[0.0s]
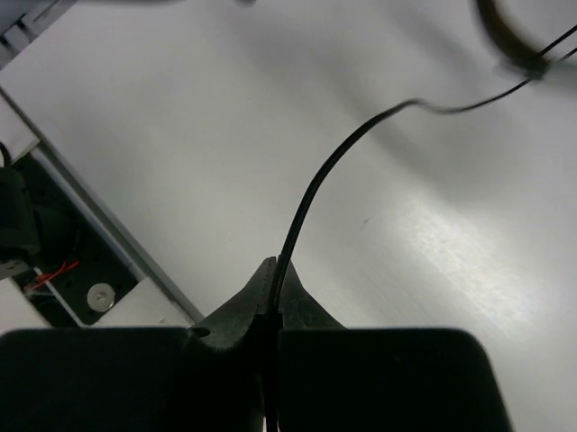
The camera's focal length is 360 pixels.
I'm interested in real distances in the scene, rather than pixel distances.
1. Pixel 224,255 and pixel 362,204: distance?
around 15.3 centimeters
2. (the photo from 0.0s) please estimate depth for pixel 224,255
around 37.6 centimeters
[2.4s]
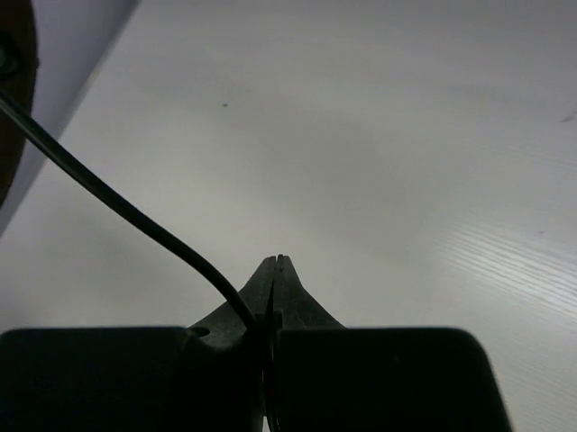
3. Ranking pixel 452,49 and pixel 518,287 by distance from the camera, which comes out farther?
pixel 452,49
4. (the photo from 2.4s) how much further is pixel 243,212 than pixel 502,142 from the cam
around 7.4 centimeters
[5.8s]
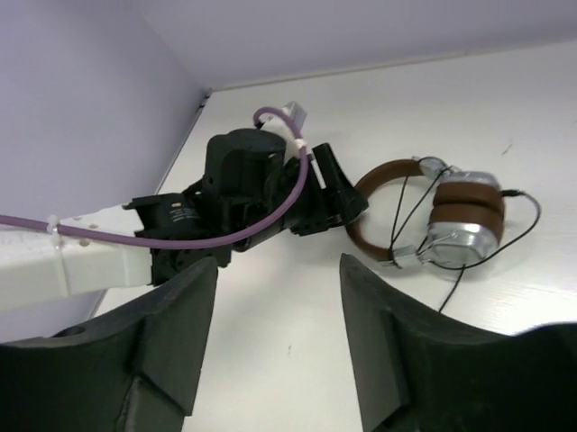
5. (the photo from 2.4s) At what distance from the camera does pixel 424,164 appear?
around 35.3 centimeters
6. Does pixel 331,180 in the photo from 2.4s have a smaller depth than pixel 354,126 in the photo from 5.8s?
yes
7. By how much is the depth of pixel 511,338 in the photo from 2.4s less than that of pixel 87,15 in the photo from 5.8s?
39.3 centimeters
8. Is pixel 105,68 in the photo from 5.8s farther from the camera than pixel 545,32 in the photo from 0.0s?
yes
